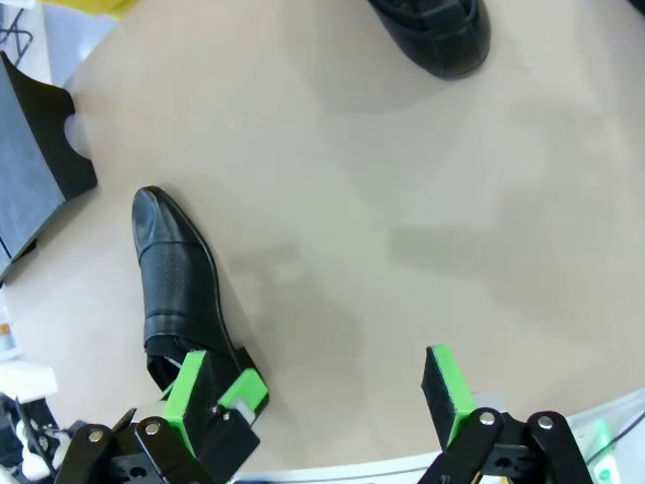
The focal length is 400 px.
est. distance the shoe seen at (x=180, y=275) to pixel (x=168, y=410) (mm): 271
direct distance pixel (x=116, y=146)–the stand seen at (x=18, y=171) (mm): 155
measured depth of the shoe seen at (x=180, y=275) (mm): 357
pixel (x=199, y=315) to pixel (x=356, y=440) dist (mm): 203
the stand seen at (x=18, y=171) camera depth (mm): 413
depth reading for pixel (x=116, y=146) (mm): 434
Euclidean pixel (x=89, y=375)–pixel (x=197, y=292) (mm): 357
camera-to-pixel (x=199, y=315) distance (mm): 357
